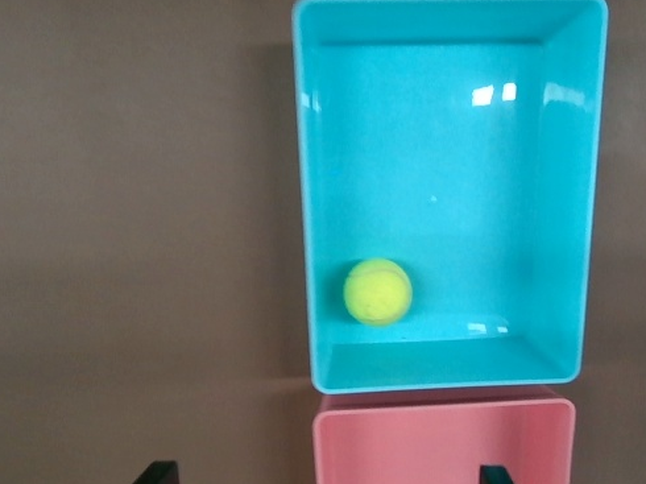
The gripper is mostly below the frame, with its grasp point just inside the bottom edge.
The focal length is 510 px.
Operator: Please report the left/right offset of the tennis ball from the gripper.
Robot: 0.023 m right
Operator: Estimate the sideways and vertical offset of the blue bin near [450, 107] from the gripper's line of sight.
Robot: 0.092 m right, 0.195 m up
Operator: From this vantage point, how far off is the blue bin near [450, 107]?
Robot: 0.480 m
